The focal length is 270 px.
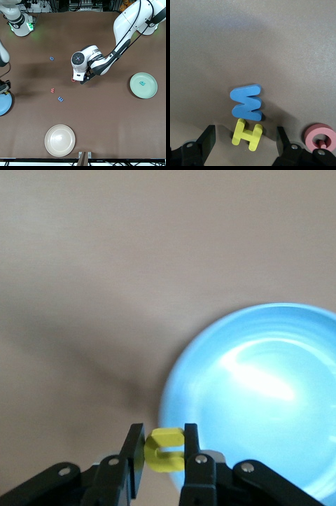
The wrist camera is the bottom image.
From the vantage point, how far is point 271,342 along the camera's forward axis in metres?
0.232

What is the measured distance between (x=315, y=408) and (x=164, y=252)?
19.3cm

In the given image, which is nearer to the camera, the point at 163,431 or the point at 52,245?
the point at 163,431

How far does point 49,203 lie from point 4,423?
0.198 meters

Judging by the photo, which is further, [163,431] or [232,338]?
[232,338]

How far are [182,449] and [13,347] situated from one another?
0.181 metres

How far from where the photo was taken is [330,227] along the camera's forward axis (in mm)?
239

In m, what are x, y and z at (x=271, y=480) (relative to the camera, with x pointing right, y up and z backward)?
(0.039, -0.053, -0.099)

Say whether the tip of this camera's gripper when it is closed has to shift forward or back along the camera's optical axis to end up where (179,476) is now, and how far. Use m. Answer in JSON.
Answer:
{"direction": "forward", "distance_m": 0.052}

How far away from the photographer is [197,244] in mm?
242

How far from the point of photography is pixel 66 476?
107 millimetres

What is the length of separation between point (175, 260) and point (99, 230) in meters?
0.073

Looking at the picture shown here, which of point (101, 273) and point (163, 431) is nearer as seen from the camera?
point (163, 431)

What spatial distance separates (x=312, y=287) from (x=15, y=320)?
26.7 centimetres

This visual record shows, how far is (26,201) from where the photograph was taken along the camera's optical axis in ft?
0.808

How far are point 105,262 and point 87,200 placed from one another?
5.9 cm

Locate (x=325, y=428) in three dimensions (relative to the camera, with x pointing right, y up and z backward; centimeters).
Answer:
(13.8, -8.0, -22.9)

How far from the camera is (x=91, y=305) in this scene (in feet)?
0.796

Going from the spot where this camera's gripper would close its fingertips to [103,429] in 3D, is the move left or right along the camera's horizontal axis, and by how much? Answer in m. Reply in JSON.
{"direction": "left", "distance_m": 0.054}

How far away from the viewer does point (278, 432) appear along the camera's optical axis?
23.0 cm

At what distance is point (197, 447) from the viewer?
0.431 feet

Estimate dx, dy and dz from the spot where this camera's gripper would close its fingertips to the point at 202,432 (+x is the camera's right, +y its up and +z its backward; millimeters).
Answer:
(32, -21, -67)

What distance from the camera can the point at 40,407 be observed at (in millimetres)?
241

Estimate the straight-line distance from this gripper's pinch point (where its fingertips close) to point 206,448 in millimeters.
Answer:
83

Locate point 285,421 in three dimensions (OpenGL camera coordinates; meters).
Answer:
(0.103, -0.073, -0.230)
